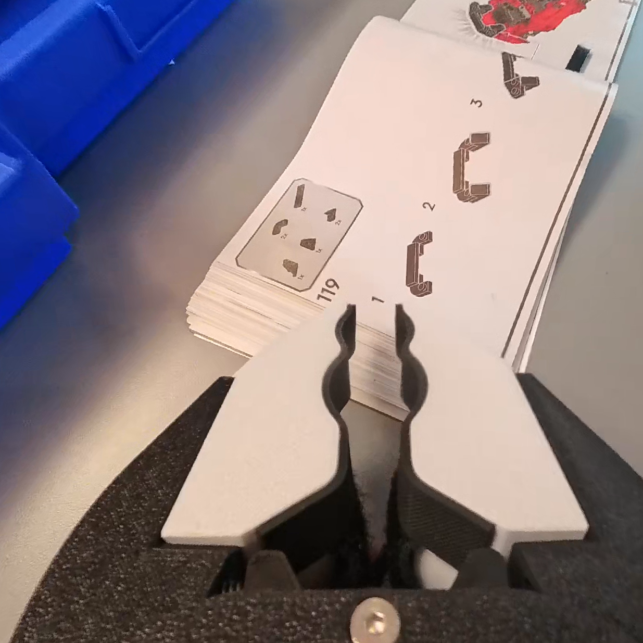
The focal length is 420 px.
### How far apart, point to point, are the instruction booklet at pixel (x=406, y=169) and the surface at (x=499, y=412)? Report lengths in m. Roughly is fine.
0.14

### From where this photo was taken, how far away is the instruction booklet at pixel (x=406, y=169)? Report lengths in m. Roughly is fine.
0.19

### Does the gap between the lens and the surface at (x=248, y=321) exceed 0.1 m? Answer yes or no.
Yes

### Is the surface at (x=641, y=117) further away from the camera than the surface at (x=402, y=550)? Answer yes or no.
Yes

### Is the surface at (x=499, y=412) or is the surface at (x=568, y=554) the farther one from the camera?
surface at (x=499, y=412)

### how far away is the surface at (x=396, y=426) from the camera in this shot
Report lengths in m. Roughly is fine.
0.15

